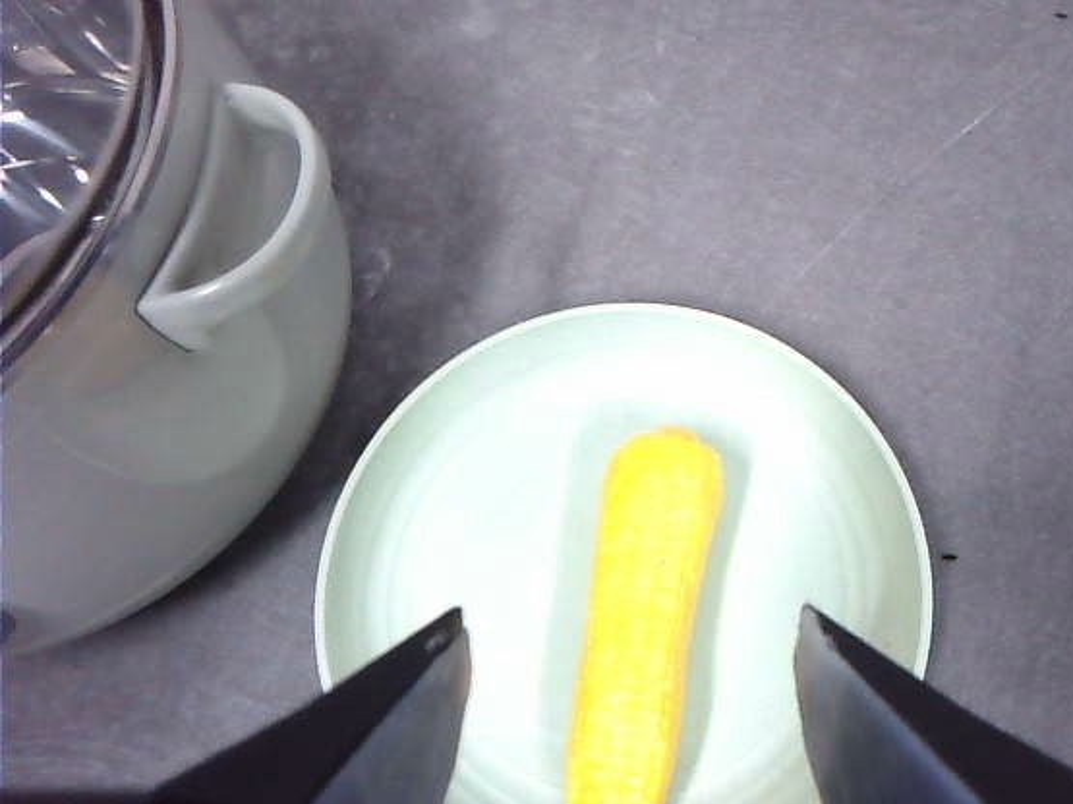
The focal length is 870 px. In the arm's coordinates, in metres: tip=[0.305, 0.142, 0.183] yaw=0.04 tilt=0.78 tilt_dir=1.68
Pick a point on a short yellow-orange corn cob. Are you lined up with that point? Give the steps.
Short yellow-orange corn cob: at (644, 638)
Going straight down, the gripper lands at: (659, 730)
Offset right in the picture ≈ -0.004 m
Offset up in the picture ≈ 0.026 m
Picture right, in the arm's axes = (cos(yaw), sin(yaw)) = (cos(0.04), sin(0.04)) = (0.999, 0.040)
Picture up, in the arm's axes = (-sin(yaw), cos(yaw)) = (-0.040, 0.999)
Move = offset right · picture right + offset up · picture up = -0.004 · (0.999, 0.040) + 0.026 · (-0.040, 0.999) = (-0.005, 0.026) m
Target = tip + move = (0.305, 0.142) + (-0.005, 0.026) = (0.300, 0.168) m
Distance to move = √((-0.005)² + 0.026²) = 0.026 m
Lined up (within 0.02 m)? 0.026 ≥ 0.02, so no
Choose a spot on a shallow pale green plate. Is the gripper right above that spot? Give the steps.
Shallow pale green plate: at (463, 503)
Going straight down, the gripper lands at: (659, 730)
Offset right in the picture ≈ -0.072 m
Offset up in the picture ≈ 0.083 m
Picture right, in the arm's axes = (cos(yaw), sin(yaw)) = (cos(0.04), sin(0.04)) = (0.999, 0.040)
Picture up, in the arm's axes = (-sin(yaw), cos(yaw)) = (-0.040, 0.999)
Move = offset right · picture right + offset up · picture up = -0.072 · (0.999, 0.040) + 0.083 · (-0.040, 0.999) = (-0.075, 0.080) m
Target = tip + move = (0.305, 0.142) + (-0.075, 0.080) = (0.230, 0.222) m
Distance to move = √((-0.075)² + 0.080²) = 0.110 m
Lined up (within 0.02 m)? 0.110 ≥ 0.02, so no
